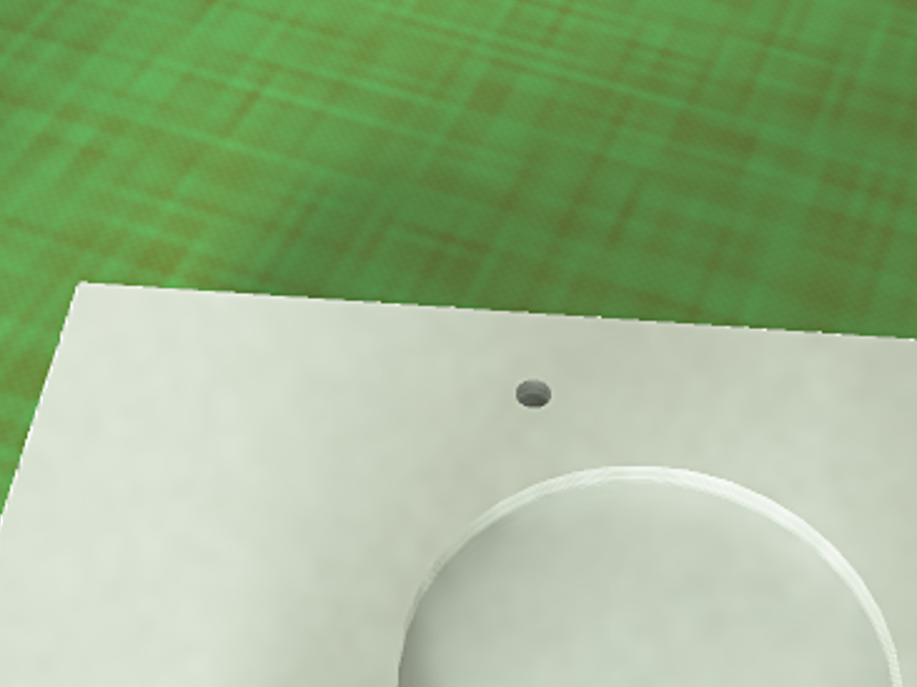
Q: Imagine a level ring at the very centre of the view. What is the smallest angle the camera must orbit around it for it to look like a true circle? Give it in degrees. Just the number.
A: 41
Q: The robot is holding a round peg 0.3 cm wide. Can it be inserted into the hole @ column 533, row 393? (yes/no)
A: yes
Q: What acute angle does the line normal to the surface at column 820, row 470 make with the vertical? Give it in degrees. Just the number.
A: 0
